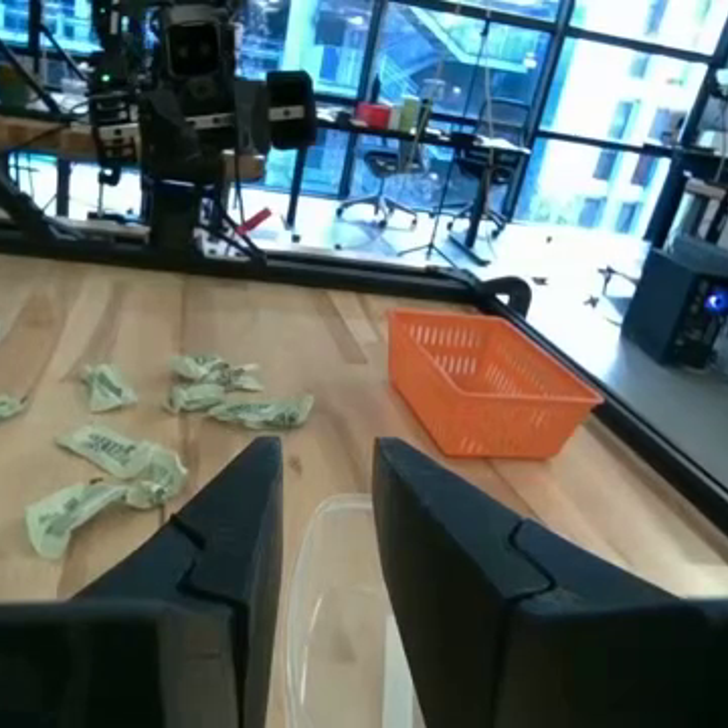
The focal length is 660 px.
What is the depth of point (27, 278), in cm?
65.5
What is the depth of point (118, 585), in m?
0.062
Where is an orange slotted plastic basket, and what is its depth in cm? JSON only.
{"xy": [500, 405], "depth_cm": 43.2}
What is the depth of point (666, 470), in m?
0.473
